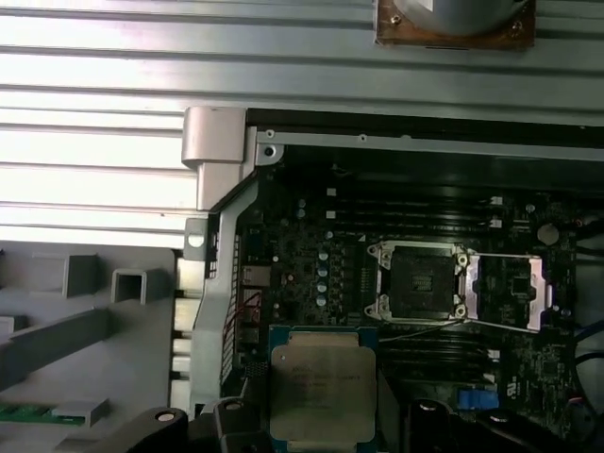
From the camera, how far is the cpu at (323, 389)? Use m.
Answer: Looks like 0.15 m.
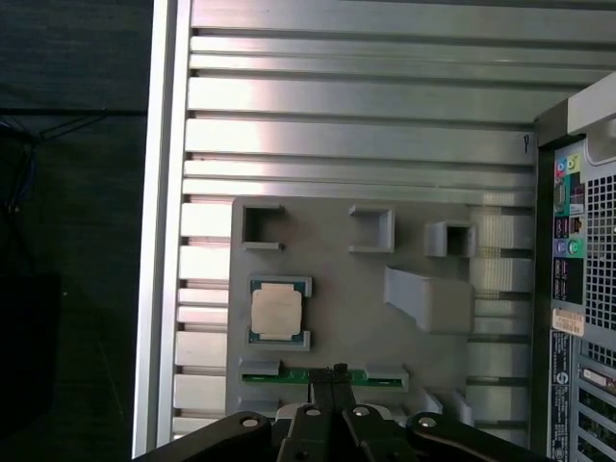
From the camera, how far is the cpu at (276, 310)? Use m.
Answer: Looks like 0.33 m.
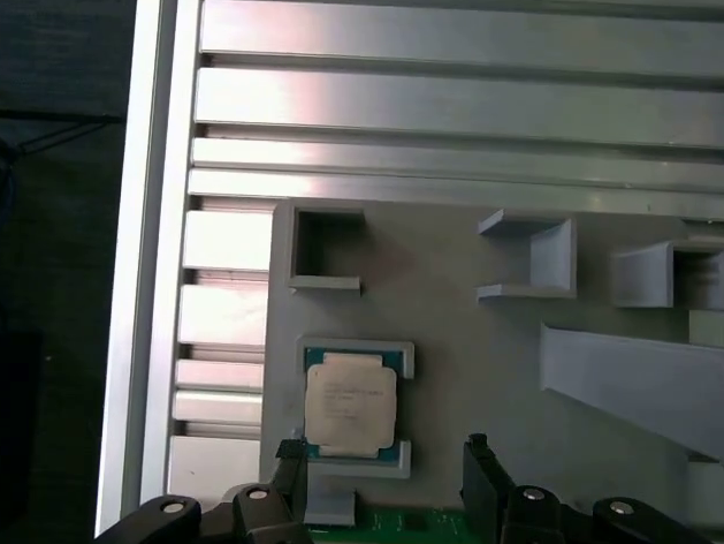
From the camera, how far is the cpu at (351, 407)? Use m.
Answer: Looks like 0.22 m.
